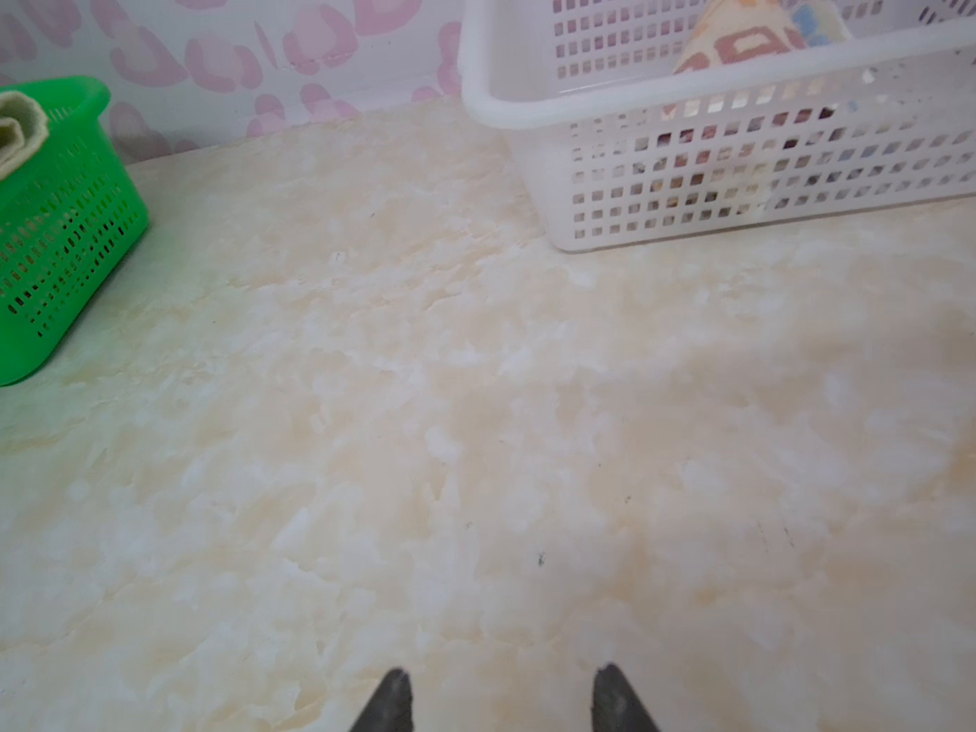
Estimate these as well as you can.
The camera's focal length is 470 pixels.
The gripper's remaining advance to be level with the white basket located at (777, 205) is 24 cm.
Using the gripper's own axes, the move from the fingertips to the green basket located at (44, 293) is 32 cm to the left, 1 cm up and 29 cm forward.
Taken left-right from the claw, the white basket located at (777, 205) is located 17 cm to the right.
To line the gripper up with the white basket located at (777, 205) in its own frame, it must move 7 cm up.
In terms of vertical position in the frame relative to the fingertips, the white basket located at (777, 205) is further up.
